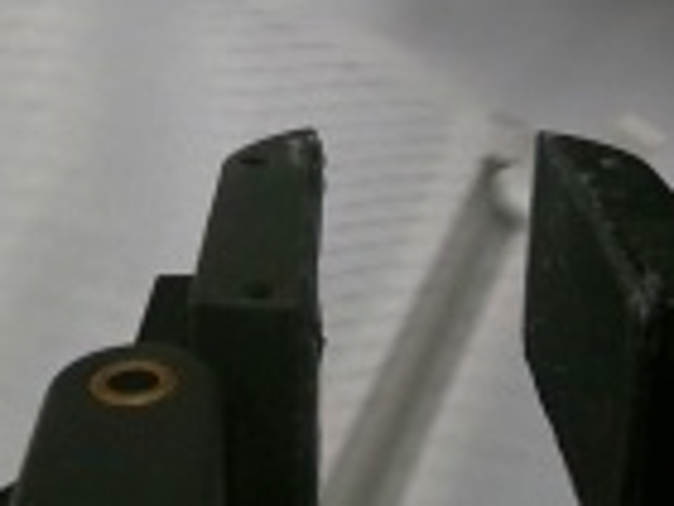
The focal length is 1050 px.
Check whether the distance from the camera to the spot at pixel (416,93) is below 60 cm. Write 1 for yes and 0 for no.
1
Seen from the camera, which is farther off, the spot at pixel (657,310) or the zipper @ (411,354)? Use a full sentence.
Between the spot at pixel (657,310) and the zipper @ (411,354), the object deeper in the scene is the zipper @ (411,354).
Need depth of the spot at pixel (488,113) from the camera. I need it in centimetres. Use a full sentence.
Measured from the camera, the spot at pixel (488,113) is 27.4 cm away.
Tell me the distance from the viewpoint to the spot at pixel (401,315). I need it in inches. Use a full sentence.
The spot at pixel (401,315) appears at a camera distance of 9.4 in.
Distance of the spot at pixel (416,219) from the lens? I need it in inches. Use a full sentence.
The distance between the lens and the spot at pixel (416,219) is 9.9 in.
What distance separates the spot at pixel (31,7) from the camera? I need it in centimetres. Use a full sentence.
The range from the camera to the spot at pixel (31,7) is 24.5 cm.
